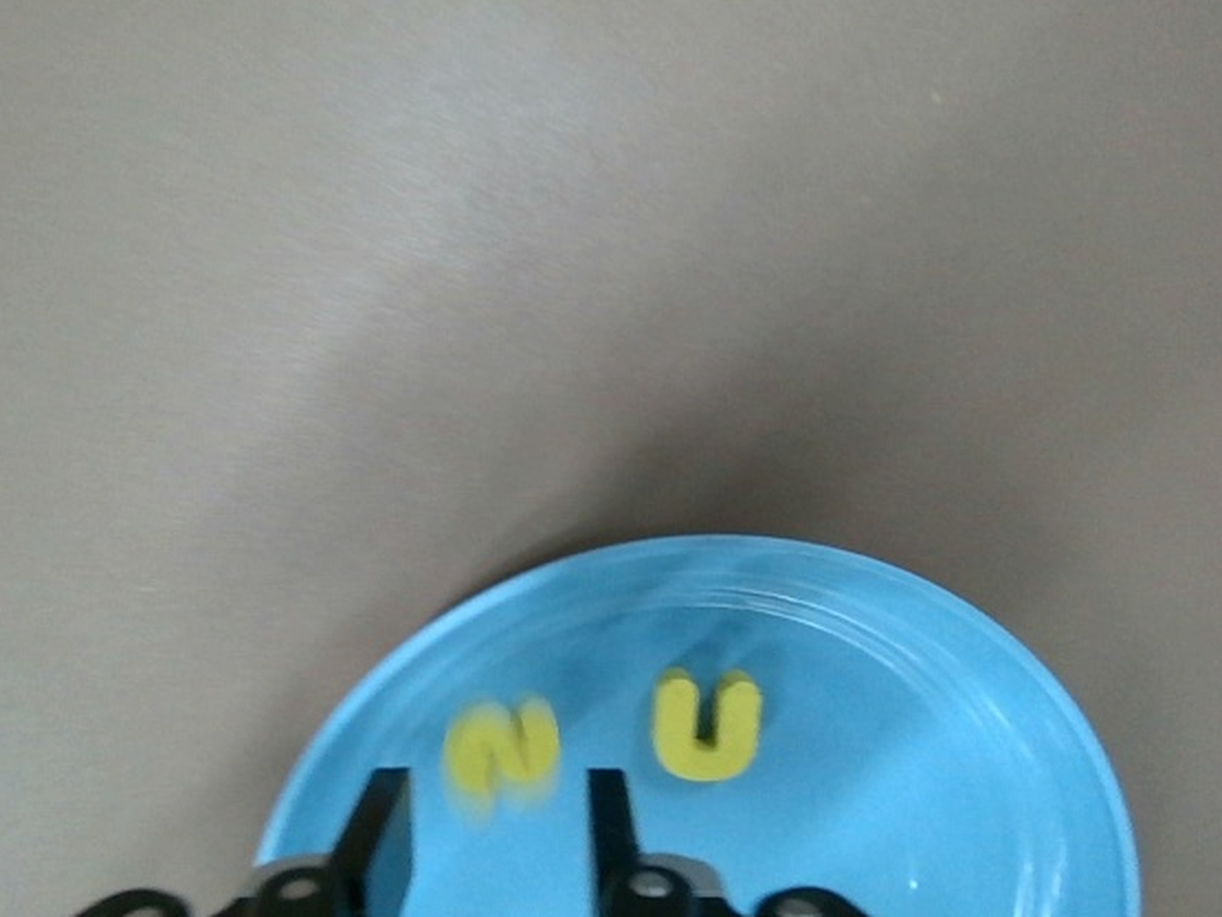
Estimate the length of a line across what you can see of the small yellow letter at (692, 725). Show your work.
True span ≈ 2.4 cm
Edge pixels: (652, 724), (758, 728)
Span in pixels = √((758 - 652)² + (728 - 724)²) = 106 px
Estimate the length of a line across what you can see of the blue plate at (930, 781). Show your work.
True span ≈ 17.4 cm
Edge pixels: (293, 774), (1113, 774)
Span in pixels = 1113 - 293 = 820 px
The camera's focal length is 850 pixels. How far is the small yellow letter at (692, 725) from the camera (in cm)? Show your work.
Distance = focal length × true span / span in pixels = 850 × 2.4 / 106 = 19.2 cm
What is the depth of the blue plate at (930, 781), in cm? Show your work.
Distance = focal length × true span / span in pixels = 850 × 17.4 / 820 = 18.0 cm
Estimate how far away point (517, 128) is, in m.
0.176
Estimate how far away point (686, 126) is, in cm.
17.7
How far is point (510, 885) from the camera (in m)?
0.201
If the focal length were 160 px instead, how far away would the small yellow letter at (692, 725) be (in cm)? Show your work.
Distance = focal length × true span / span in pixels = 160 × 2.4 / 106 = 3.6 cm
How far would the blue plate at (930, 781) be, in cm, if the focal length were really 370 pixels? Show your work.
Distance = focal length × true span / span in pixels = 370 × 17.4 / 820 = 7.9 cm
